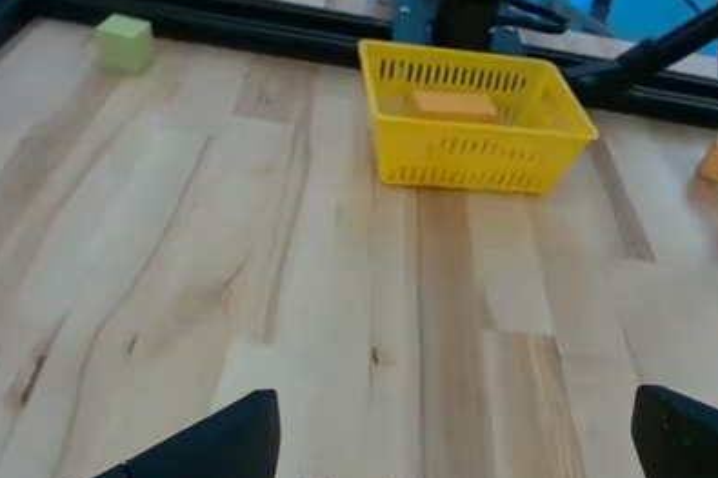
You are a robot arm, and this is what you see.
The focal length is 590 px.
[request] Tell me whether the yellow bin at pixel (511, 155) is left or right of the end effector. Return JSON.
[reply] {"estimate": "right"}
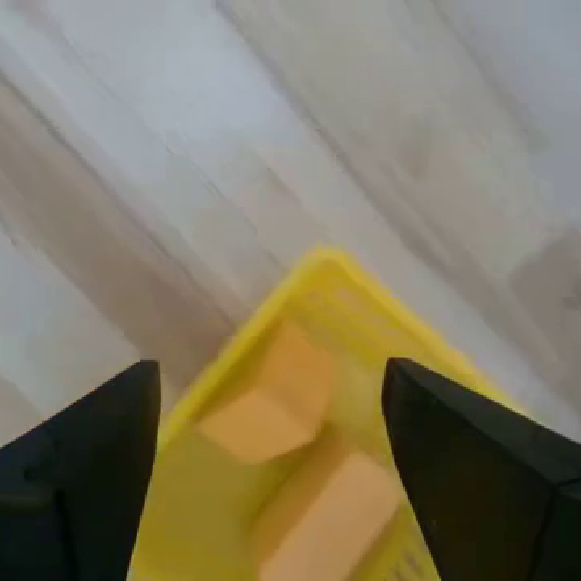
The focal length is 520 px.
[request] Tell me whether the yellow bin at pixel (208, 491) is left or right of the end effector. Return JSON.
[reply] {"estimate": "left"}
